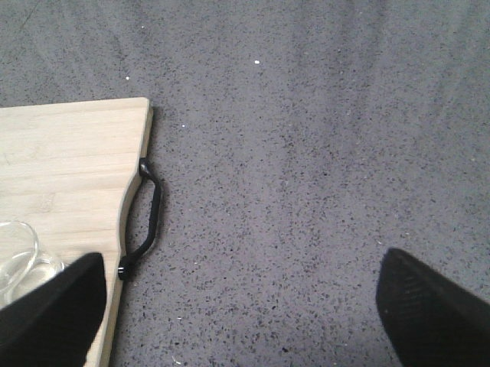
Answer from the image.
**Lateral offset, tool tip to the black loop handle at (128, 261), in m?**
Just about 0.088 meters left.

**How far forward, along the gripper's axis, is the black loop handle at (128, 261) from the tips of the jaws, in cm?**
I'd say 14.2 centimeters.

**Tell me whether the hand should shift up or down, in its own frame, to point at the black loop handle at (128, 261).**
Shift down.

